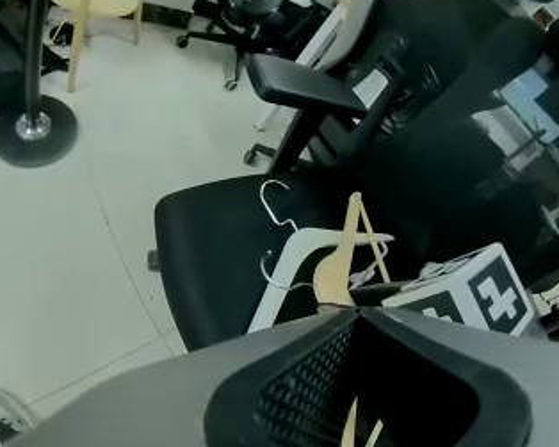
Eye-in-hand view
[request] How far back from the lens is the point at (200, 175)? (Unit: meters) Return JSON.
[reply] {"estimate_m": 1.051}
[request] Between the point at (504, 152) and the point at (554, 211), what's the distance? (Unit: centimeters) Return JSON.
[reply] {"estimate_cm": 16.1}
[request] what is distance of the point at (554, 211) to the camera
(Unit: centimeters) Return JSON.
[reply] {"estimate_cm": 34.9}
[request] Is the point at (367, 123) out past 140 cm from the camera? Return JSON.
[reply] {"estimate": false}
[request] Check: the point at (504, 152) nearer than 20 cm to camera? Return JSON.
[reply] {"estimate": false}
